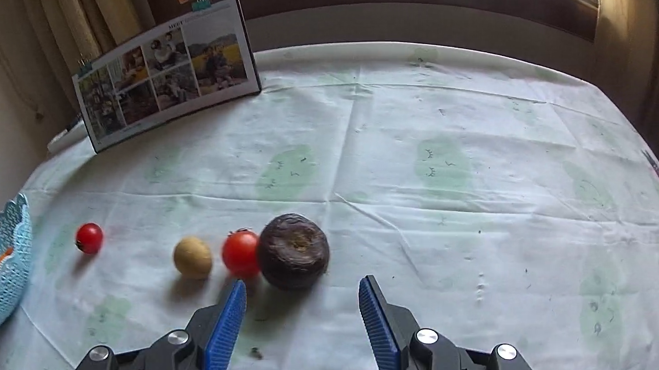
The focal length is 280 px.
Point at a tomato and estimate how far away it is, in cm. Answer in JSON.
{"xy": [90, 237], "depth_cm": 19.6}
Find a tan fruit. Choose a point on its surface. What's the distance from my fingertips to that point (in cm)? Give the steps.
Where the fingertips would meet: at (305, 287), depth ≈ 12.9 cm
Tan fruit: at (192, 257), depth ≈ 15.9 cm
Forward = object depth - fingertip depth = 15.9 - 12.9 = 3.0 cm
Right of the fingertips ≈ -6.8 cm
Down from the fingertips ≈ -0.8 cm
Total distance = √(forward² + right² + down²) = √(3.0² + (-6.8)² + (-0.8)²) = 7.5 cm
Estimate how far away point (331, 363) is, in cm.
12.1
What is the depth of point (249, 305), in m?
0.151
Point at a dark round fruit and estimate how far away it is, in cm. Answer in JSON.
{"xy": [294, 250], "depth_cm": 14.1}
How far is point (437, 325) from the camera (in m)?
0.121
